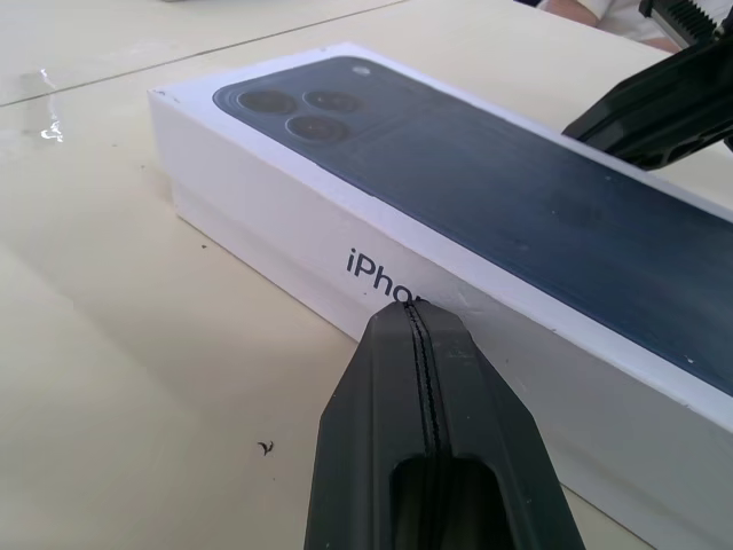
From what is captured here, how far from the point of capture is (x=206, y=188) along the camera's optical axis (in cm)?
12.9

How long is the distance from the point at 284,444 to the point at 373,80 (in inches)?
4.87

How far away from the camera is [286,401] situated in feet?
0.361

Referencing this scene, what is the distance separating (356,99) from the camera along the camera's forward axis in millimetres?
145

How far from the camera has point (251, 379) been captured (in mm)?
112

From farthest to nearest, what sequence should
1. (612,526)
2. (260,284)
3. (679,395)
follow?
1. (260,284)
2. (612,526)
3. (679,395)

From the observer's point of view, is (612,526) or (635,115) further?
(635,115)

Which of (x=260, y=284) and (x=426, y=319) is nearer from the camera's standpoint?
(x=426, y=319)

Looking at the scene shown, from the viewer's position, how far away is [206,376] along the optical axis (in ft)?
0.363

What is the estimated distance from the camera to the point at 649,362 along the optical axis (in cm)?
8.2

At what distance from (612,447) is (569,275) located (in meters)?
0.036

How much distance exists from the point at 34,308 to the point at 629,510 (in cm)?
15.0

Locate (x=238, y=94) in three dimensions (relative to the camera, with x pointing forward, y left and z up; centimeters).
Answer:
(13.0, 3.7, 5.3)

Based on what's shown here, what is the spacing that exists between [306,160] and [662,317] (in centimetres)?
8.5

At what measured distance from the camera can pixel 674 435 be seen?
0.081 m

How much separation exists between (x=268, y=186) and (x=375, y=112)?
0.049 m

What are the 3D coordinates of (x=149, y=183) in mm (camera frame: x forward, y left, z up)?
(160, 78, 33)

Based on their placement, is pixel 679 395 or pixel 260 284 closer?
pixel 679 395

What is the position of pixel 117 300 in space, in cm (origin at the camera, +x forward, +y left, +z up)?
(12.1, 6.8, -0.6)

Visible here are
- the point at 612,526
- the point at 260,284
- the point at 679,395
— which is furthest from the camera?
the point at 260,284

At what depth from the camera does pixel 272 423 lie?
0.105 meters

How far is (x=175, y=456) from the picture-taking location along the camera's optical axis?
96 mm

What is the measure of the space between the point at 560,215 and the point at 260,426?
9.0 centimetres
